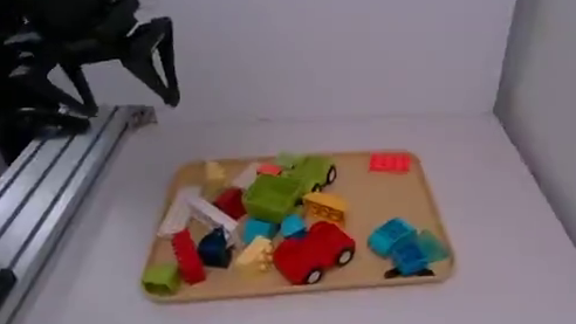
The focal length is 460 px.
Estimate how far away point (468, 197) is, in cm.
68.1
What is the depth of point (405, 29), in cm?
76.4
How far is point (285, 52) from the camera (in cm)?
77.2
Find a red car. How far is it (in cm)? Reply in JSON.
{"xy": [302, 260], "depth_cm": 54.0}
